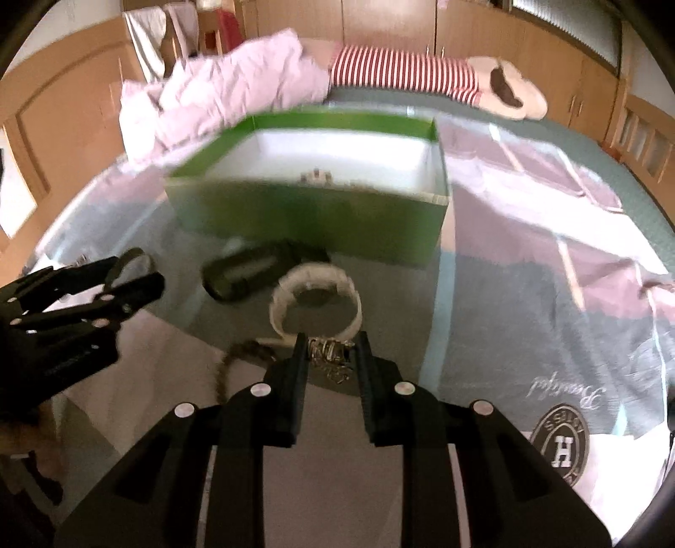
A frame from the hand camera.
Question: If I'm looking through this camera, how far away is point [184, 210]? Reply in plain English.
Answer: About 23.8 centimetres from the camera.

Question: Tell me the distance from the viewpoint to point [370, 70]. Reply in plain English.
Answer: 67.0 centimetres from the camera.

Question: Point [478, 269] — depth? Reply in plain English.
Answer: Approximately 21.5 centimetres.

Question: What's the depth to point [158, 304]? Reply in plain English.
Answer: Approximately 20.8 centimetres.

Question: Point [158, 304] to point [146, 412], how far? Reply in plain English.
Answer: Straight line: 10.4 centimetres.

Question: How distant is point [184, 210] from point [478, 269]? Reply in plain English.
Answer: Roughly 30.1 centimetres in a straight line.

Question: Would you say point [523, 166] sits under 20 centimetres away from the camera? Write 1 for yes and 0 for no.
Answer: 0

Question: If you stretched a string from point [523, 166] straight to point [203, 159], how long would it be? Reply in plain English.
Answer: Around 52.0 centimetres, point to point.

